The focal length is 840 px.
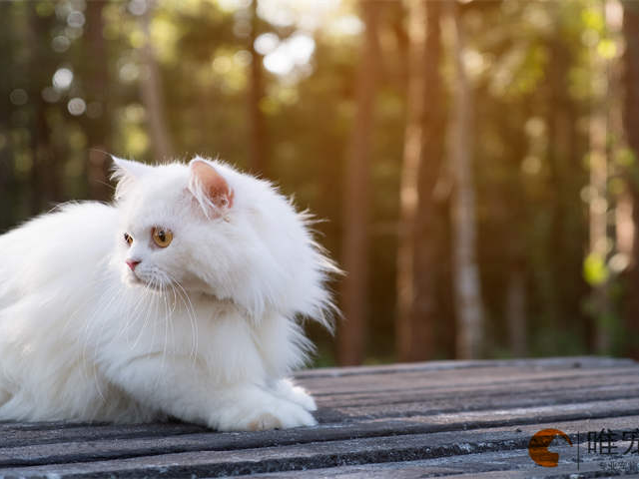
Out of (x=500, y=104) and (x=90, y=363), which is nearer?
(x=90, y=363)

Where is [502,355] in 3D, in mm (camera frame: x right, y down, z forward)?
(3464, 2199, 15772)

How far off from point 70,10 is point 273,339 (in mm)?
17716

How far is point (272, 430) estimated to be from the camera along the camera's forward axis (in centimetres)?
284

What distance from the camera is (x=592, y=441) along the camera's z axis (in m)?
2.74

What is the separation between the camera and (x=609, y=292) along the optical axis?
8.96 meters

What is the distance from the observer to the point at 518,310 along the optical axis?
64.7 feet

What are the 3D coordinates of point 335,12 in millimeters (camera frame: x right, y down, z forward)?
(323, -4449, 16388)

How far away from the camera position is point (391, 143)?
74.2 ft

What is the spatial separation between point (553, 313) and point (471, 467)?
753 inches

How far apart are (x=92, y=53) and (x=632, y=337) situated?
1109 cm

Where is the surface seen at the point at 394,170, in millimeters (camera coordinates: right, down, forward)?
(1989, -1831, 22052)

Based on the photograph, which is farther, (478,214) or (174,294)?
(478,214)

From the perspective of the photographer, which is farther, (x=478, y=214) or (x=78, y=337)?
(x=478, y=214)

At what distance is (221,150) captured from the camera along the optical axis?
23.0 metres

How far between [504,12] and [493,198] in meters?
6.26

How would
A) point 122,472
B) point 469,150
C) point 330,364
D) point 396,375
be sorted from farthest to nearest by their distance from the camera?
1. point 330,364
2. point 469,150
3. point 396,375
4. point 122,472

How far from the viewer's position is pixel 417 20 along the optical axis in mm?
11295

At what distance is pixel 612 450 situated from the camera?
260 cm

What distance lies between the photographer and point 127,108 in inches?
830

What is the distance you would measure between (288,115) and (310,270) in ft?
67.4

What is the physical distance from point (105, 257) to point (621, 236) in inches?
263

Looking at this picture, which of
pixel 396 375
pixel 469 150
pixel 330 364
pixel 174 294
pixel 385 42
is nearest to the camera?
pixel 174 294
